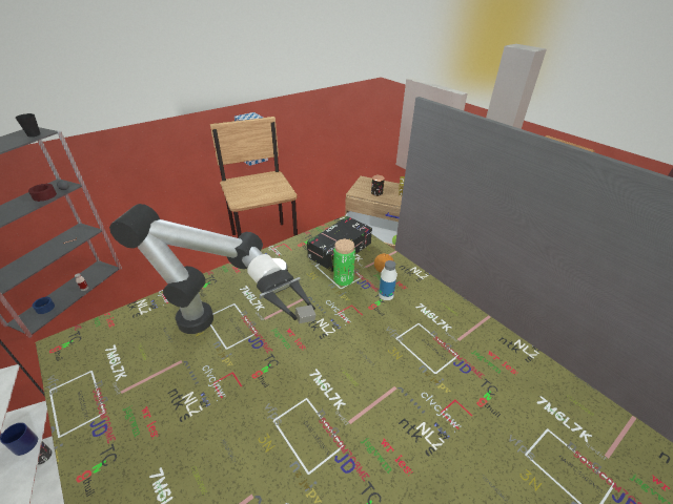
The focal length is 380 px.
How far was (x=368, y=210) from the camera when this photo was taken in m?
2.320

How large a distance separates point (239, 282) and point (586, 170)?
1.054 m

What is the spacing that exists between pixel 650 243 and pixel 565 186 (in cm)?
25.6

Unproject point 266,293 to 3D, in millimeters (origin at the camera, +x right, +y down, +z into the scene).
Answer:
(-174, 103, 934)

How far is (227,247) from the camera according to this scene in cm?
98.9

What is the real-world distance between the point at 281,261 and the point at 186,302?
1.121 feet

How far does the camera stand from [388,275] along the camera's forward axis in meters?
1.063

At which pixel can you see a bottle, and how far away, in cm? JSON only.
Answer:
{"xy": [388, 280], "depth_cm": 107.0}

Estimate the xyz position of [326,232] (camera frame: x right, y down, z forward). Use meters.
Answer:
(-0.034, -0.066, 1.271)

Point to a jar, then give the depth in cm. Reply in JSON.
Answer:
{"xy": [344, 261], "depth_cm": 109.9}

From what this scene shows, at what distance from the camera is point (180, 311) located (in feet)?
3.367

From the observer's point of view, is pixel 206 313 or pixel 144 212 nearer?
pixel 144 212

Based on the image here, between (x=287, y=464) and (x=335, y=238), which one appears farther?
(x=335, y=238)

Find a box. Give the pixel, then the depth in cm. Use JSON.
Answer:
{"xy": [327, 240], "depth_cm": 123.3}

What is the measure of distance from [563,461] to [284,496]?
563 millimetres

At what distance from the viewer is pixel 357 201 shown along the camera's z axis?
2312 mm

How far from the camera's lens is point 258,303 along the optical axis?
43.31 inches

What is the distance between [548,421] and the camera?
831 mm

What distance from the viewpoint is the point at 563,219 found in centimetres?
114.5

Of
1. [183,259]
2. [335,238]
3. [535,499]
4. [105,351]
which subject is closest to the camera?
[535,499]
